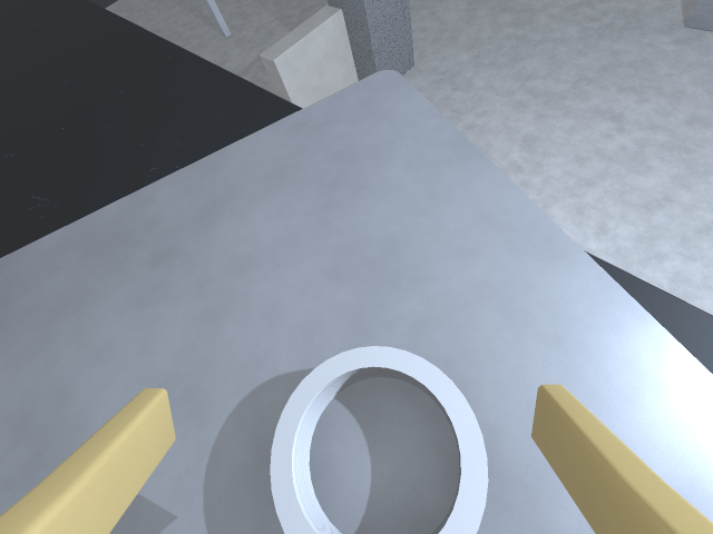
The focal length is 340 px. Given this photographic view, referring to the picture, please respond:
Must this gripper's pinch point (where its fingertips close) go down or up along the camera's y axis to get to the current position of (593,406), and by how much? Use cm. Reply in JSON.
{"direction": "down", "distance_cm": 2.7}

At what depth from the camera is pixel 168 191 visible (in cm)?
31.6

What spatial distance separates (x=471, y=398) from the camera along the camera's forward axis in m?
0.18

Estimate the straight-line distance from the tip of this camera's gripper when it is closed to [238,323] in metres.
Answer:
0.16

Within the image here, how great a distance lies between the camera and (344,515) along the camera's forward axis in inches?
6.47

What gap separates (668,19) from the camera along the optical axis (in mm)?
1481

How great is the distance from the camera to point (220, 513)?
17.7 centimetres

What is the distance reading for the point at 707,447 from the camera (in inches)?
5.79

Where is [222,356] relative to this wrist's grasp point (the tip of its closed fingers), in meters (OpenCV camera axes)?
(-0.085, 0.018, 0.129)

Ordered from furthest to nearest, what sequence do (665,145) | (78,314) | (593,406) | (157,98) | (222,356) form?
(665,145), (157,98), (78,314), (222,356), (593,406)

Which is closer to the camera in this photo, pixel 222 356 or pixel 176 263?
pixel 222 356

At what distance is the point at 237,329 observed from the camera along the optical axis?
228 mm

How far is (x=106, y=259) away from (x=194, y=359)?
141 mm

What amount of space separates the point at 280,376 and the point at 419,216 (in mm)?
139

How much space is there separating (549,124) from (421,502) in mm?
1543

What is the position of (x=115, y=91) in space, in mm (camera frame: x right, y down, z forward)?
(-309, -225, 442)

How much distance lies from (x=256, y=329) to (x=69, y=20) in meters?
0.78

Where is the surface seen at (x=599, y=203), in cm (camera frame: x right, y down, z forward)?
(80.2, -21.1, 113.5)

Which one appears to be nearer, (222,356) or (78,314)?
(222,356)

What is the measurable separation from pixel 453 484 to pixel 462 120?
1544 millimetres

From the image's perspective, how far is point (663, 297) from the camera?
0.18 m

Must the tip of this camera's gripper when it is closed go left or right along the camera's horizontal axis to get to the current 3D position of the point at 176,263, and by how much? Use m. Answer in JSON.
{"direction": "left", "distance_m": 0.140}

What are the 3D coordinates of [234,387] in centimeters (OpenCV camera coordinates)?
(-7.4, 7.3, 20.9)

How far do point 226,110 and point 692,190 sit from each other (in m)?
1.40

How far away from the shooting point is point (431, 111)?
28.9cm

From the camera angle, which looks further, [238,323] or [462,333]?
[238,323]

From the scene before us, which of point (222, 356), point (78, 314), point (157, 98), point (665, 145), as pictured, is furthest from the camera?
point (665, 145)
